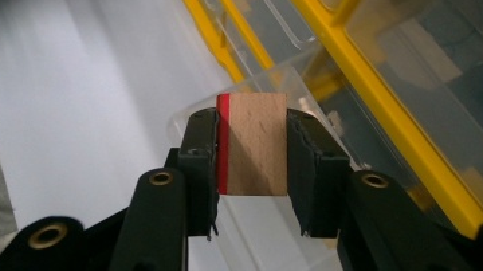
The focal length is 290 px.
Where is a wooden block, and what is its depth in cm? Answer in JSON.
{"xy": [251, 138], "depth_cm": 8.2}
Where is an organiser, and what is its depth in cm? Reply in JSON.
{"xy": [427, 28], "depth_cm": 11.4}
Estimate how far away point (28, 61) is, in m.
0.39
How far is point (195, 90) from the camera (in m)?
0.38
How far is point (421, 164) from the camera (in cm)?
13.4
